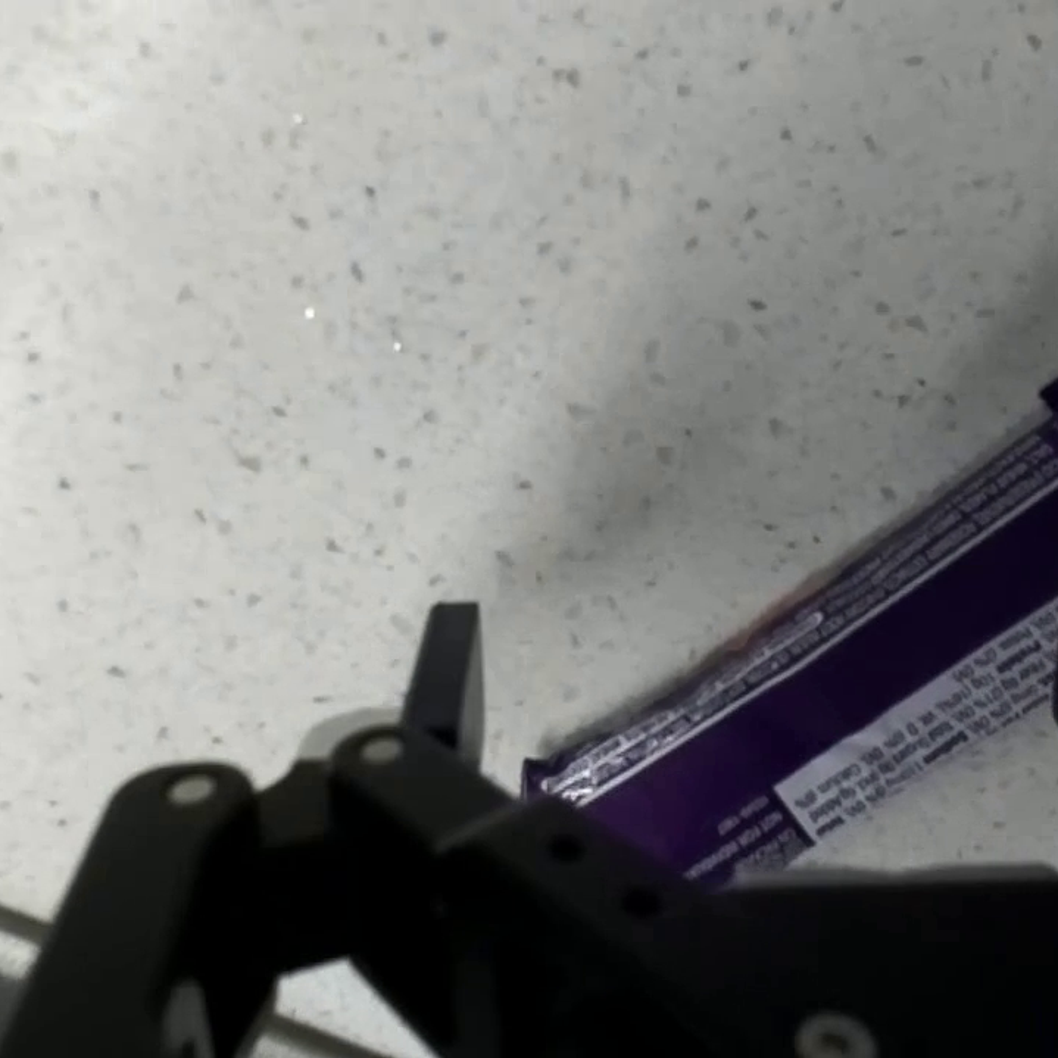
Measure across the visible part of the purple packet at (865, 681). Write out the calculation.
Actual size ≈ 3.7 cm
Endpoints: (807, 586), (920, 770)
Apparent size = √((920 − 807)² + (770 − 586)²) = 216 px
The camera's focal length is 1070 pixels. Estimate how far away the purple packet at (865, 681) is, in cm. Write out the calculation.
Depth = focal length × actual size ÷ apparent size = 1070 × 3.7 ÷ 216 = 18.3 cm
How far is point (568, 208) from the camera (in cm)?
16.9
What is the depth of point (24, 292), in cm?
16.9
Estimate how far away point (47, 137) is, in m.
0.161
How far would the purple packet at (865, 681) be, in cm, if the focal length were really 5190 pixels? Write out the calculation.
Depth = focal length × actual size ÷ apparent size = 5190 × 3.7 ÷ 216 = 88.9 cm
